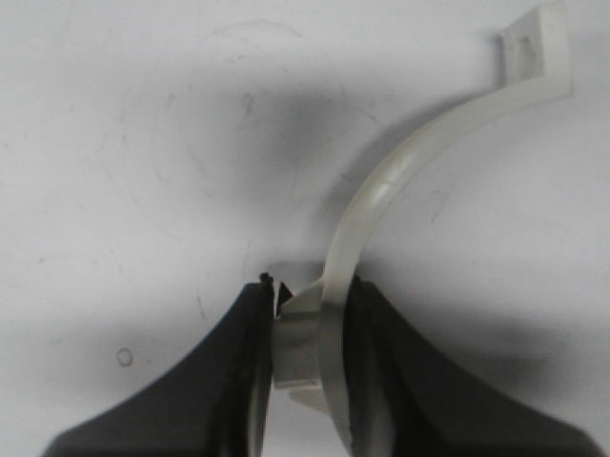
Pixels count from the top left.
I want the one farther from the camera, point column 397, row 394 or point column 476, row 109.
Point column 476, row 109.
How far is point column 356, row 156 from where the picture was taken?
0.136 m.
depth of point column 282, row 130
0.135 m.
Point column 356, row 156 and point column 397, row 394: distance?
0.075 m.
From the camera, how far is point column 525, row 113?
0.134 m.
